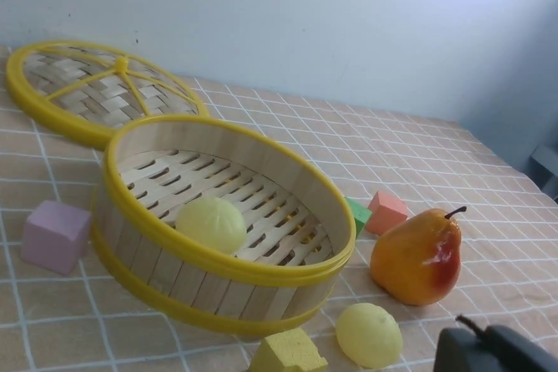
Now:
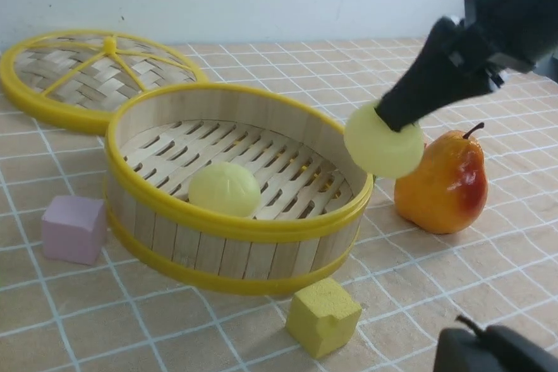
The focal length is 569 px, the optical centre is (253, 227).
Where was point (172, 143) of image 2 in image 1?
[167, 170]
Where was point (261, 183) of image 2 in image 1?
[248, 224]
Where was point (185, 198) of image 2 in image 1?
[172, 224]
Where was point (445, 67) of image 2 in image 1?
moved
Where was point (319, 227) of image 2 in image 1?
[298, 277]
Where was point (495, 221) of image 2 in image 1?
[461, 301]
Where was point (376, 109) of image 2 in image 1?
moved
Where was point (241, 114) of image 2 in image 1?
[238, 154]
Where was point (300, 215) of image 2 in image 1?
[279, 262]
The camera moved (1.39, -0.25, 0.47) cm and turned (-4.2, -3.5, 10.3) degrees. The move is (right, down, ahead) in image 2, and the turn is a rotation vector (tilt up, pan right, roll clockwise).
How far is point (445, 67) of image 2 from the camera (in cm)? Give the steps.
Same point in image 1: it moved, so can't triangulate
Depth by eye: about 34.9 cm
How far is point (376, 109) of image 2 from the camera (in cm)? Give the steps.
Same point in image 1: it moved, so can't triangulate
Depth by eye: about 39.5 cm
